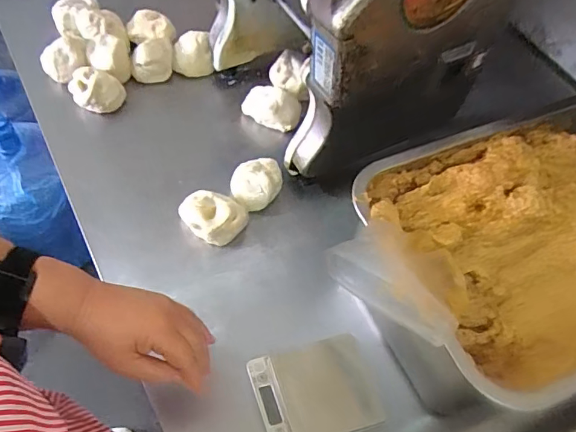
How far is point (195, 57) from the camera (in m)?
0.71
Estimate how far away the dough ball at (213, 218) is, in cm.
60.5
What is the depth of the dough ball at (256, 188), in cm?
62.6
